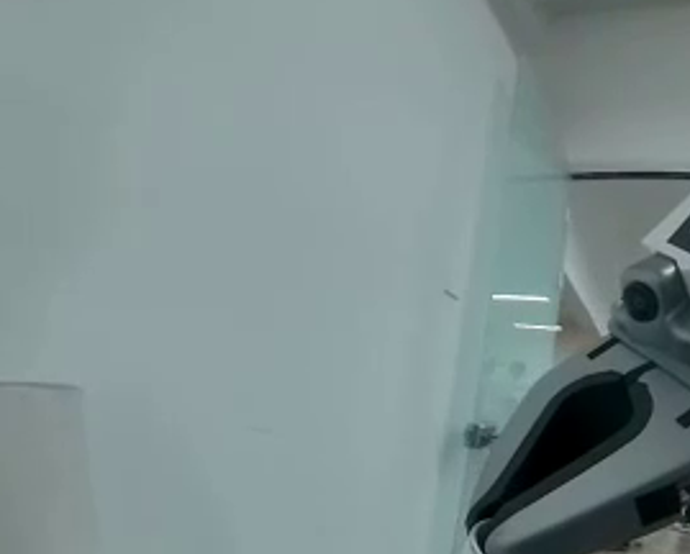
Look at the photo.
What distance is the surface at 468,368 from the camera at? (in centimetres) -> Somewhere near 117.9 centimetres.
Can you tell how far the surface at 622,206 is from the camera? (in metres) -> It's 1.882 metres away.
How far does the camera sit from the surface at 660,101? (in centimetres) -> It's roughly 160.9 centimetres from the lens.
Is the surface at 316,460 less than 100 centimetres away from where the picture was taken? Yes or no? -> Yes.
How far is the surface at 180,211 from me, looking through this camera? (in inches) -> Estimated at 23.6 inches.
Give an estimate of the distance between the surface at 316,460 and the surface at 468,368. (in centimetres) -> About 64.8 centimetres apart.
